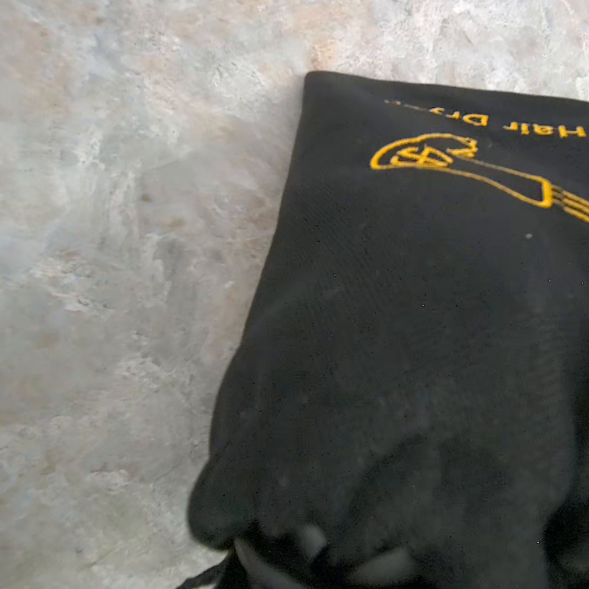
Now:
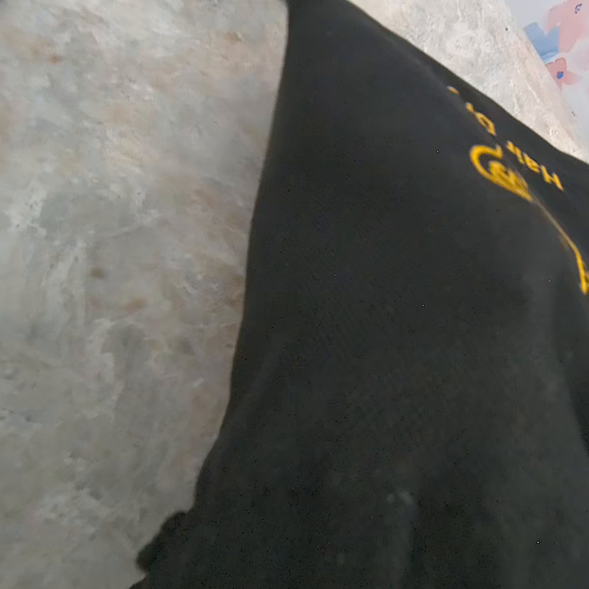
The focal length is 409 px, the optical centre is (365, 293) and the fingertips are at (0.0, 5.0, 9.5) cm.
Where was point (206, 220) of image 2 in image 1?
[230, 152]
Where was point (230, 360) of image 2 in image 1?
[255, 268]
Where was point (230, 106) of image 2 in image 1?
[247, 49]
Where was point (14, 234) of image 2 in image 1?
[82, 168]
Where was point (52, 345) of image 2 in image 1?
[117, 253]
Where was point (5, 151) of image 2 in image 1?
[69, 103]
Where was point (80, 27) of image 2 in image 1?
out of view
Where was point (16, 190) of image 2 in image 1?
[79, 134]
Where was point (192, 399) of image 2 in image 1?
[225, 297]
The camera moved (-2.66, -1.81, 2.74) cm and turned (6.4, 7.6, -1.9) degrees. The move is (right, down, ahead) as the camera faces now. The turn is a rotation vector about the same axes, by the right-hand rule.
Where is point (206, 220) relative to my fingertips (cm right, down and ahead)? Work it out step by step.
Same point in image 1: (230, 152)
Lens distortion: small, but non-square pixels can throw off triangulation
Depth by eye ≈ 18.6 cm
Right of the camera ≈ -7.2 cm
Down from the camera ≈ -3.1 cm
Offset = (right, down, depth) - fingertips = (-7.2, -3.1, 18.6) - (0.0, 5.0, 9.5) = (-7.2, -8.1, 9.1) cm
Between the fingers? no
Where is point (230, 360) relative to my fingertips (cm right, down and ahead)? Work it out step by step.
Same point in image 1: (255, 268)
Lens distortion: small, but non-square pixels can throw off triangulation
Depth by eye ≈ 17.1 cm
Right of the camera ≈ -5.6 cm
Down from the camera ≈ 2.6 cm
Offset = (right, down, depth) - fingertips = (-5.6, 2.6, 17.1) - (0.0, 5.0, 9.5) = (-5.6, -2.4, 7.6) cm
Between the fingers? no
